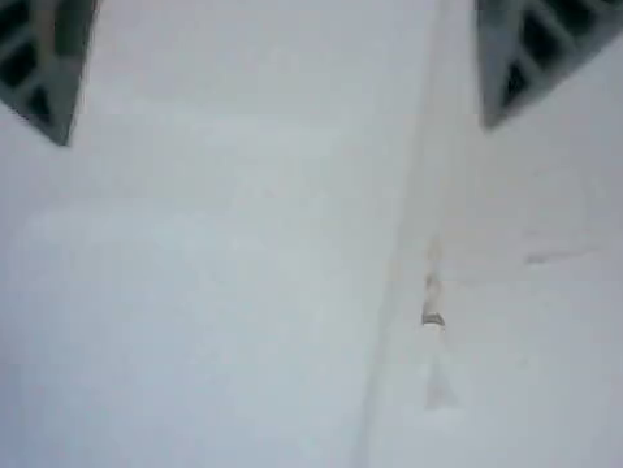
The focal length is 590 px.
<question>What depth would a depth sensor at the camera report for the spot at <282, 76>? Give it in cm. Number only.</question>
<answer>20.0</answer>
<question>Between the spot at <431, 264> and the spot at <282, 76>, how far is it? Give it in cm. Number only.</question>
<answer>8.0</answer>
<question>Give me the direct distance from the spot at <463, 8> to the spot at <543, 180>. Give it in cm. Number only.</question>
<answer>6.6</answer>
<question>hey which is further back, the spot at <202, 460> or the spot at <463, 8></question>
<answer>spot at <463, 8></answer>
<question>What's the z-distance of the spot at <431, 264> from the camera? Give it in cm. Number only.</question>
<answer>19.8</answer>
